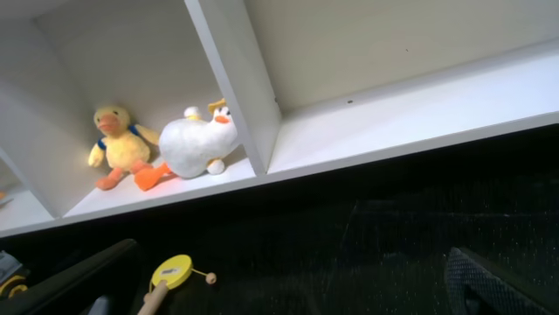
<question>If you cropped rows off the top of the photo one at a time, which of the rattle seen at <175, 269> or the white plush duck seen at <196, 141> would disappear first?</question>
<answer>the white plush duck</answer>
<question>If x were measured leftward from the right edge, which of the rattle and the image centre would have the higher x, the object or the centre?</question>
<answer>the object</answer>
